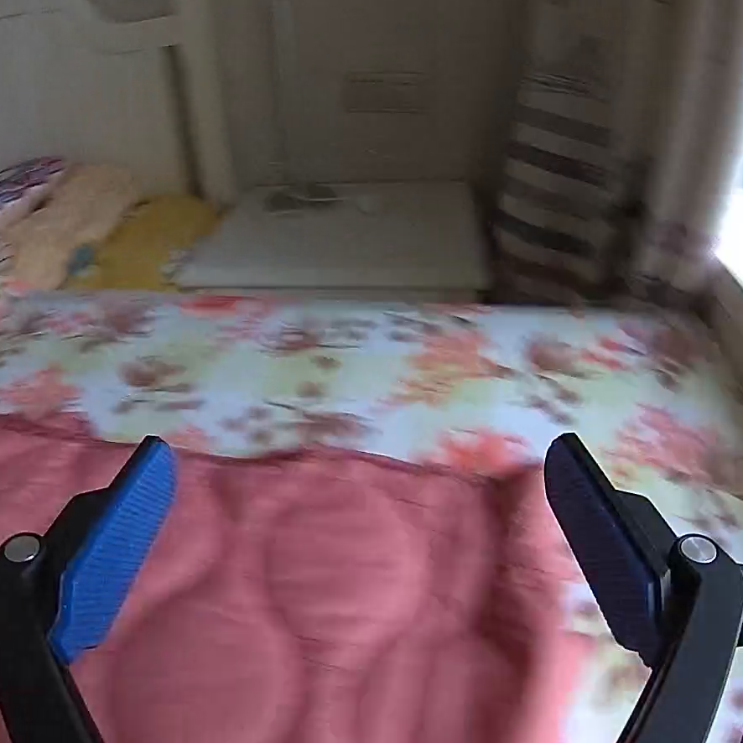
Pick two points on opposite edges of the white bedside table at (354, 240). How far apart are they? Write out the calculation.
Real size ≈ 52.6 cm
Endpoints: (197, 240), (482, 240)
Size in pixels = 482 - 197 = 285 px
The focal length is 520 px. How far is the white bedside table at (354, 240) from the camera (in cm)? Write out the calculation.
Depth = focal length × real size / size in pixels = 520 × 52.6 / 285 = 96.0 cm
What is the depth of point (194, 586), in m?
0.214
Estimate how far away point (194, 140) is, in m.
1.073
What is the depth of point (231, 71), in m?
1.010
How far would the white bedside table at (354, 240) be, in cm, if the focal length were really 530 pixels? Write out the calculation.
Depth = focal length × real size / size in pixels = 530 × 52.6 / 285 = 97.8 cm
